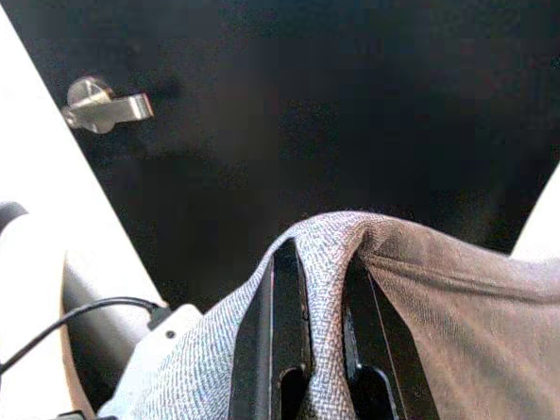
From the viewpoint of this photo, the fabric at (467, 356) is twelve centimetres away.
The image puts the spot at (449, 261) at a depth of twelve centimetres.
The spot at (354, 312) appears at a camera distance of eight centimetres.
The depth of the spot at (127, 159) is forty-seven centimetres.
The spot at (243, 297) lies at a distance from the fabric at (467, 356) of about seven centimetres.
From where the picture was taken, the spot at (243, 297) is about ten centimetres away.
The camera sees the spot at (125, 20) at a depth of thirty-six centimetres.
